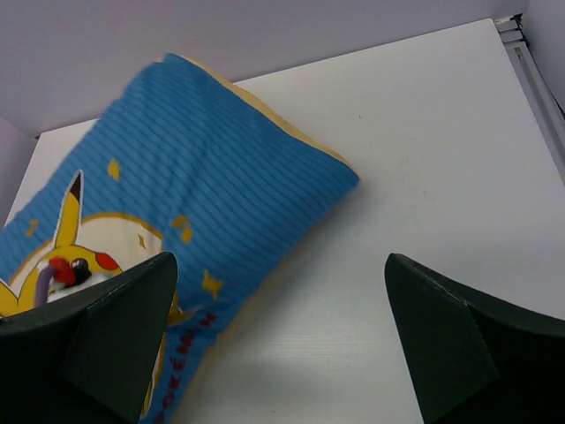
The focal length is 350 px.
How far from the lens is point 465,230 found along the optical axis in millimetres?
467

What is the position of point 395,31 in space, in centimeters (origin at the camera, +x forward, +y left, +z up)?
(62.4, -20.7, 32.5)

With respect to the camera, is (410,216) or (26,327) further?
(410,216)

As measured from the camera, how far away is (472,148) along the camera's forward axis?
1.682 feet

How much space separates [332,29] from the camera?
626 millimetres

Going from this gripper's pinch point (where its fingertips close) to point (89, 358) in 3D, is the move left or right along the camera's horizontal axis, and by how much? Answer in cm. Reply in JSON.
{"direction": "left", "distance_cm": 4.4}

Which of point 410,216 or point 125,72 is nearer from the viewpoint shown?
point 410,216

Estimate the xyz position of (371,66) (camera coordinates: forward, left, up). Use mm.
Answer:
(646, -169, 269)

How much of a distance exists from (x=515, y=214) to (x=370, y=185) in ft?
0.646

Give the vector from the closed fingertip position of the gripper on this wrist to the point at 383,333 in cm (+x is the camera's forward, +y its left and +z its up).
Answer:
(30.0, -13.6, -14.0)

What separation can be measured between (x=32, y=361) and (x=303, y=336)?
44.6 cm

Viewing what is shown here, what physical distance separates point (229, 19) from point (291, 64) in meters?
0.149

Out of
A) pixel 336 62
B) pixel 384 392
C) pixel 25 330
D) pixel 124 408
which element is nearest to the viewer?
pixel 25 330

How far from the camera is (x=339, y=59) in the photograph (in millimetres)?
679

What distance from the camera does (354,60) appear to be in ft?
2.185

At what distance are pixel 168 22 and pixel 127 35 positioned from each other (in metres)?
0.090

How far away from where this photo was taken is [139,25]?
62.8 cm

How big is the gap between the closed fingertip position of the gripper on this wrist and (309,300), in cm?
36.9

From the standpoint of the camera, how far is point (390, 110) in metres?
0.589

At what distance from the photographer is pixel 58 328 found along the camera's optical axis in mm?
73

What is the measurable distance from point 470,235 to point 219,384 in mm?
403

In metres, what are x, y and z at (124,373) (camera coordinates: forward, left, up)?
(0.102, 0.046, -0.048)

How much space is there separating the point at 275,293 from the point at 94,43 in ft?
1.931

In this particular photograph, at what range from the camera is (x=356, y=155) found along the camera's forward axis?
0.573 metres

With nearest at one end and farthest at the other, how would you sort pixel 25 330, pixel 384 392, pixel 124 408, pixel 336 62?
pixel 25 330, pixel 124 408, pixel 384 392, pixel 336 62

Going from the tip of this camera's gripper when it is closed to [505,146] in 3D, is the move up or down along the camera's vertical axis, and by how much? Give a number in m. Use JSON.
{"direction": "up", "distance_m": 0.112}

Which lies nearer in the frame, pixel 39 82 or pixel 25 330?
pixel 25 330
